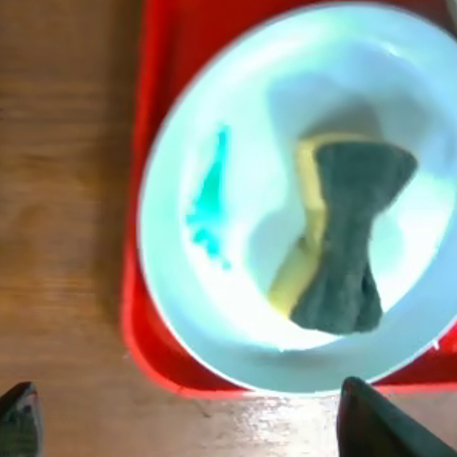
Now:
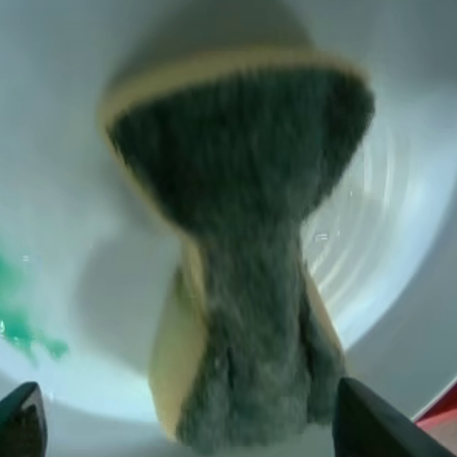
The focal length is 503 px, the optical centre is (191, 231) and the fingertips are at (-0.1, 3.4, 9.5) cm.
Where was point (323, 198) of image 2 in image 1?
[391, 204]
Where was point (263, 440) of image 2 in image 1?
[333, 325]
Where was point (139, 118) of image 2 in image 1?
[328, 147]
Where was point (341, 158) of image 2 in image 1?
[398, 188]
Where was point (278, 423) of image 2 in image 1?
[343, 319]
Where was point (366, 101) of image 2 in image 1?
[416, 165]
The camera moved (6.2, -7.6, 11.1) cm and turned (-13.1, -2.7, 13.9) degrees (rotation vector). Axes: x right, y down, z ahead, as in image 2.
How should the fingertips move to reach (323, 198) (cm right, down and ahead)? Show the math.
Same point in image 1: (391, 204)
Lens distortion: small
With the camera's turn undone = (391, 204) rotated by (13.1, 2.7, -13.9) degrees = (402, 30)
Disparity in y = 30 - 198 = -168 px
Pixels from centre = 30 - 231 = -201 px
Depth = (focal length * move down - pixels from centre * move ahead) / disparity = (503 * (-7.6) - (-201) * 11.1) / (-168) = (-3822.8 - (-2231.1)) / (-168) = -1591.7 / (-168) = 9.5 cm
Right of the camera = (x - centre x) * depth / focal length = (323 - 191) * 9.5 / 503 = 2.5 cm
Down from the camera = (y - centre y) * depth / focal length = (198 - 231) * 9.5 / 503 = -0.6 cm
From the fingertips = (right, down, depth) - fingertips = (2.5, -0.6, 9.5) - (-0.1, 3.4, 9.5) = (2.6, -4.0, 0.0) cm
Is that point where the fingertips would close? no
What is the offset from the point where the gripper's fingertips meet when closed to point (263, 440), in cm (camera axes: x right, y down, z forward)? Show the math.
Same point in image 1: (333, 325)
Lens distortion: small
With the camera's turn undone = (333, 325) rotated by (13.1, 2.7, -13.9) degrees = (362, 171)
Disparity in y = 171 - 440 = -269 px
Pixels from centre = 171 - 231 = -60 px
Depth = (focal length * move down - pixels from centre * move ahead) / disparity = (503 * (-7.6) - (-60) * 11.1) / (-269) = (-3822.8 - (-666)) / (-269) = -3156.8 / (-269) = 11.7 cm
Right of the camera = (x - centre x) * depth / focal length = (263 - 191) * 11.7 / 503 = 1.7 cm
Down from the camera = (y - centre y) * depth / focal length = (440 - 231) * 11.7 / 503 = 4.9 cm
From the fingertips = (right, down, depth) - fingertips = (1.7, 4.9, 11.7) - (-0.1, 3.4, 9.5) = (1.8, 1.5, 2.2) cm
Is that point where the fingertips would close? no
